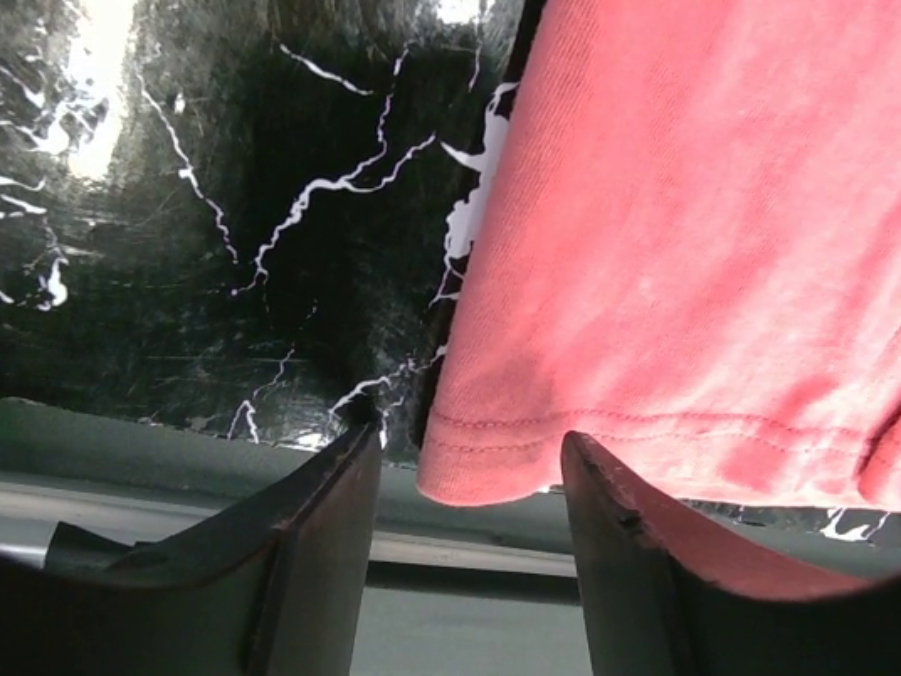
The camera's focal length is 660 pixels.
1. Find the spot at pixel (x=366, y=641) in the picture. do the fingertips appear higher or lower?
Higher.
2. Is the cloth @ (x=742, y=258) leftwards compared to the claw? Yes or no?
No.
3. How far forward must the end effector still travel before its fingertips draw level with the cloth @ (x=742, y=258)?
1.2 inches.
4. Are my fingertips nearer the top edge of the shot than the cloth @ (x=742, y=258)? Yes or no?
No.
